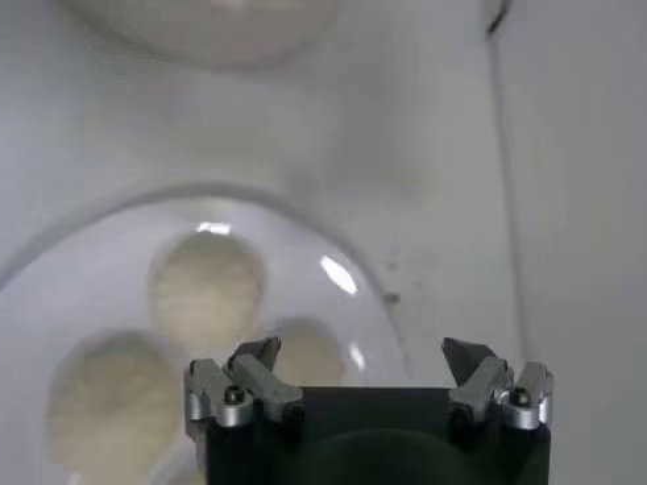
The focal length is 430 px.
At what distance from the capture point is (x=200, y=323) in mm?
330

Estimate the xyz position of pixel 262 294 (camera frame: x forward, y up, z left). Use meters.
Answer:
(0.345, -0.041, 0.048)

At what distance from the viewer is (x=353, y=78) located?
0.395m

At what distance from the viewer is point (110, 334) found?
313 mm

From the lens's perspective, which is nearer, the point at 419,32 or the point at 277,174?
the point at 277,174

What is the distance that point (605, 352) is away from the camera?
393 millimetres

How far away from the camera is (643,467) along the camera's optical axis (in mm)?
353

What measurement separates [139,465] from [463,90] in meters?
0.427

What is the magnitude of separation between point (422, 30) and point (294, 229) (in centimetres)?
24.2

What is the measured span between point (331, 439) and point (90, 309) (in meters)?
0.241

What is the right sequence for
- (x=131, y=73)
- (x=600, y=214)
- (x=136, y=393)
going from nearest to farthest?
(x=136, y=393) → (x=131, y=73) → (x=600, y=214)

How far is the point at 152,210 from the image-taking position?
1.056 feet

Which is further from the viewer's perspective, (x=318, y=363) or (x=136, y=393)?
(x=318, y=363)

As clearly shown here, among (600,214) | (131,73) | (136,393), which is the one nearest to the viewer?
(136,393)

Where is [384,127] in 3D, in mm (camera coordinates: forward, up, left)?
(396, 106, -56)

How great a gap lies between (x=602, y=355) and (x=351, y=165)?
0.981 ft

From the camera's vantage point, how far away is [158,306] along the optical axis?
12.73 inches

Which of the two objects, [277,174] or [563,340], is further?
[563,340]

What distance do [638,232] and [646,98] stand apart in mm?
118

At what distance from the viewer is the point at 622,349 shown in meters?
0.376

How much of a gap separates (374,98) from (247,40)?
0.123 m

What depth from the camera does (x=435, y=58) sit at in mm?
421

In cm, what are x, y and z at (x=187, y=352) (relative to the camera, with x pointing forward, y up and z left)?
(32.5, -8.2, 10.1)
